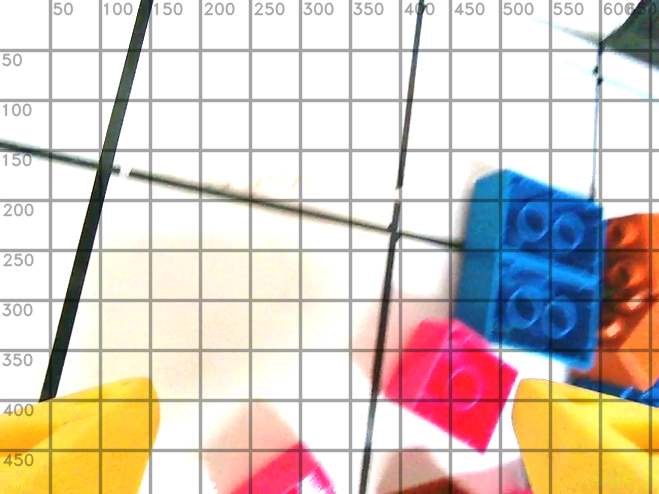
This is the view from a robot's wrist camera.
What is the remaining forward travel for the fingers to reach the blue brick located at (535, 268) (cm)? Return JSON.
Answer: {"value_cm": 5.7}
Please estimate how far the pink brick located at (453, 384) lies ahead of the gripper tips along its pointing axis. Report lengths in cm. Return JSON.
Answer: {"value_cm": 3.0}
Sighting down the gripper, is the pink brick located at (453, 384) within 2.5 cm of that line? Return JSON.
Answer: {"value": false}
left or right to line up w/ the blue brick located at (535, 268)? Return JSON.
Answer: {"value": "right"}
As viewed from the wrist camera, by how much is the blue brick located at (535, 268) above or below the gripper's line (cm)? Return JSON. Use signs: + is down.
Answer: {"down_cm": -0.3}
